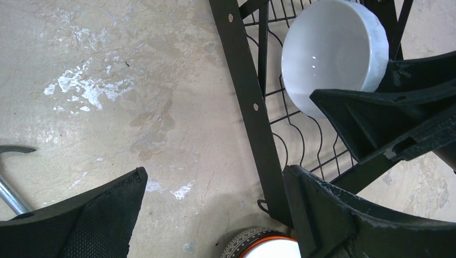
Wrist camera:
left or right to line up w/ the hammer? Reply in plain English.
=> Left, that's it.
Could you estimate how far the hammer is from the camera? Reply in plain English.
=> Looks like 20.0 cm.
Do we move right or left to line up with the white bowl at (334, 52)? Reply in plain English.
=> Right, that's it.
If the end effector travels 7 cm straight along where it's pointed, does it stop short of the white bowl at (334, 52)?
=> yes
